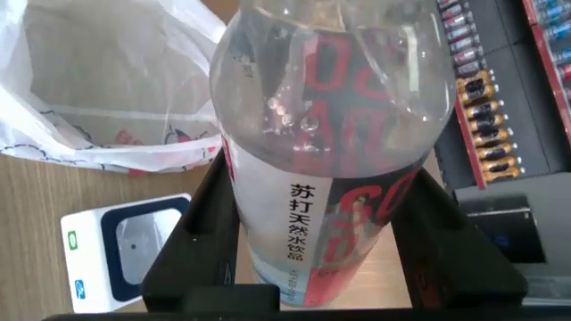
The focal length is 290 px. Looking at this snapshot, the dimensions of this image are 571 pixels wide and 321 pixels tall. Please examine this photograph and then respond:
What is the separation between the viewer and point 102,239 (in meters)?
0.27

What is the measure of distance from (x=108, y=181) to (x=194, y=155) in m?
0.10

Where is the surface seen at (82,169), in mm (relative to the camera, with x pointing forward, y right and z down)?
(318, -223, 13)

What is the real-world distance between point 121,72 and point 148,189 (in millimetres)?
156

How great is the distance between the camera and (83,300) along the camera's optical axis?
26.7cm

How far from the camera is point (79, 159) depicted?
0.28 m

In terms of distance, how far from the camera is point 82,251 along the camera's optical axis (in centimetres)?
27.2

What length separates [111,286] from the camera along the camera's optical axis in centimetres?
26.8

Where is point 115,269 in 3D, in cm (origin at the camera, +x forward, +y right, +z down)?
(27.5, -16.2, 10.7)

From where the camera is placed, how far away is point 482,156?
168.9 cm

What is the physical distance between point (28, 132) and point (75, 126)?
7.6cm

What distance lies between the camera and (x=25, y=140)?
0.850 ft

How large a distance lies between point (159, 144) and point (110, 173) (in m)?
0.08

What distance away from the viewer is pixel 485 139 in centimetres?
169.5

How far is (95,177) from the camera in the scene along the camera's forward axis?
32.6cm

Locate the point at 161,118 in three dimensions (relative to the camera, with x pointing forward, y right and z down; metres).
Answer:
(0.409, -0.173, -0.056)

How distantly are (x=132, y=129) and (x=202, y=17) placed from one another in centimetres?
16.6
